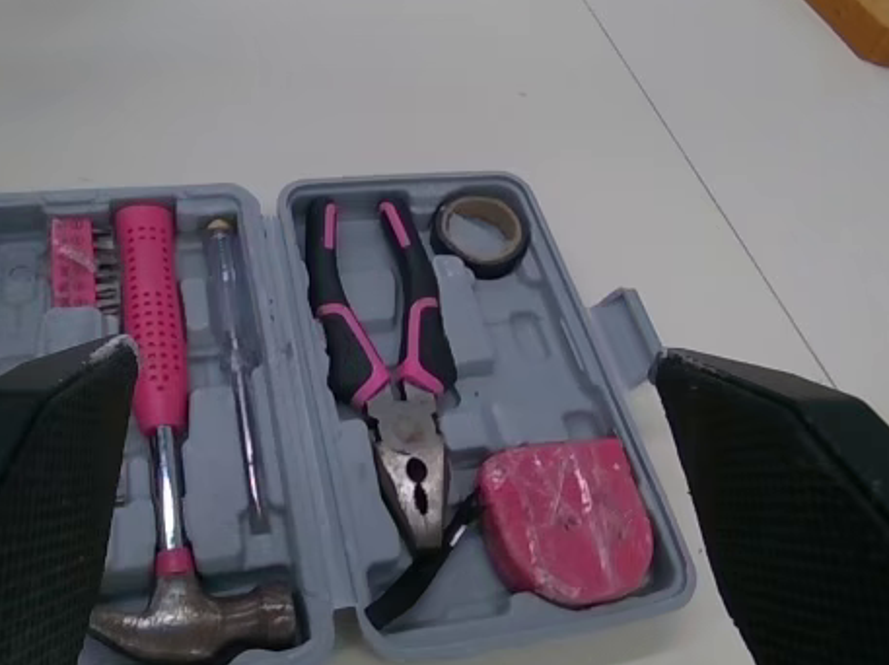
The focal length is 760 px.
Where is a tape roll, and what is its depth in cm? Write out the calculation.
Pixel: (465, 209)
Edge pixels: (438, 206), (521, 257)
Span in pixels = sqrt((521 - 438)^2 + (257 - 206)^2) = 97 px
True span ≈ 4.3 cm
Depth = focal length * true span / span in pixels = 760 * 4.3 / 97 = 33.7 cm
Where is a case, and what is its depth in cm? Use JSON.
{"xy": [547, 366], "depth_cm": 31.3}
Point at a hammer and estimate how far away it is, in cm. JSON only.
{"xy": [183, 629], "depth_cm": 22.8}
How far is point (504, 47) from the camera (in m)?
0.45
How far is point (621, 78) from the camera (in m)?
0.45
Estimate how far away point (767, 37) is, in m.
0.49
